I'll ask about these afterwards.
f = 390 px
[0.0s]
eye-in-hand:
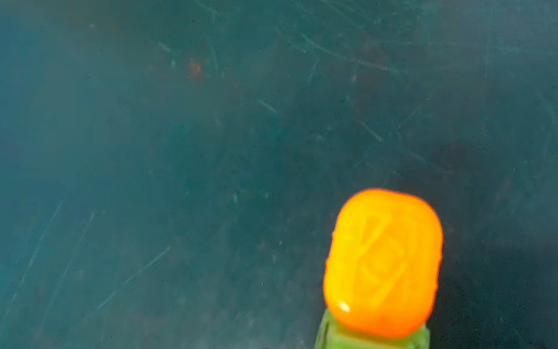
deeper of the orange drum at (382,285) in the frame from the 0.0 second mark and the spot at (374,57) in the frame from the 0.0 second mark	spot at (374,57) in the frame from the 0.0 second mark
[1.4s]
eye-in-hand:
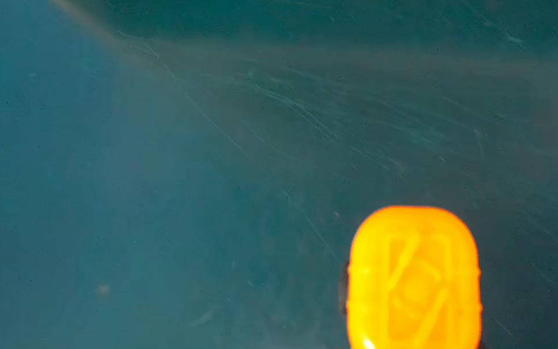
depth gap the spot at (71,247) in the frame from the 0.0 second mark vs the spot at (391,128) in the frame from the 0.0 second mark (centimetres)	4.1
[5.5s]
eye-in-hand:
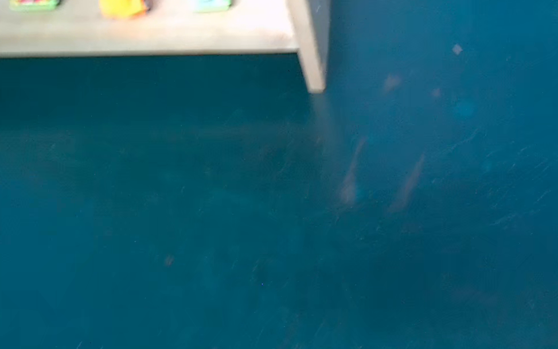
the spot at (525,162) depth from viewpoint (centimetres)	27.2
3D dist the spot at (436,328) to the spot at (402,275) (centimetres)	3.9
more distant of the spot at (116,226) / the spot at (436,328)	spot at (116,226)
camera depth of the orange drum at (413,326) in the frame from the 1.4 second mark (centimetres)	7.2
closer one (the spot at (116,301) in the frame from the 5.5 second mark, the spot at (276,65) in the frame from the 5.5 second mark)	spot at (116,301) in the frame from the 5.5 second mark
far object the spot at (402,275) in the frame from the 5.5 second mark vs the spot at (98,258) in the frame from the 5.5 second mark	spot at (98,258) in the frame from the 5.5 second mark
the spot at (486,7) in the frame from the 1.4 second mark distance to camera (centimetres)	18.6
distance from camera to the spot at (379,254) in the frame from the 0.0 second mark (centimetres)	8.1
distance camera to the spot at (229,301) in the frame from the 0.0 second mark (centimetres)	13.5
